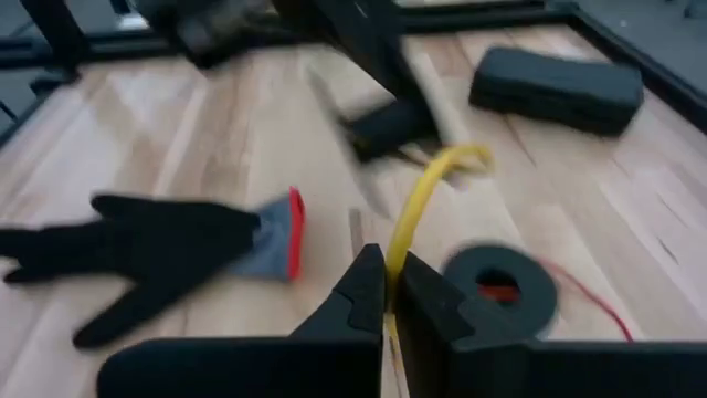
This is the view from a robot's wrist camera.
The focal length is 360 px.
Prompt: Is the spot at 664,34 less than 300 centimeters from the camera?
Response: yes

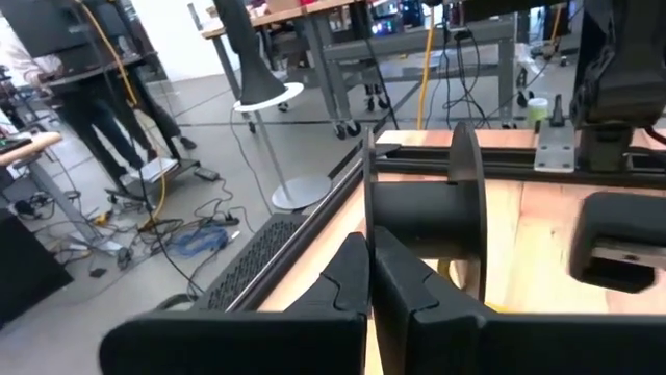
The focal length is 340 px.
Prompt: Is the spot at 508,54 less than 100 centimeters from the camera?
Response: no

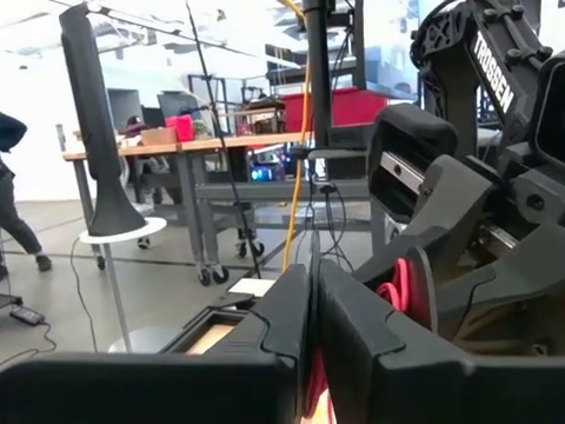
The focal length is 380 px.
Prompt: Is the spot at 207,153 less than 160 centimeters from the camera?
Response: no

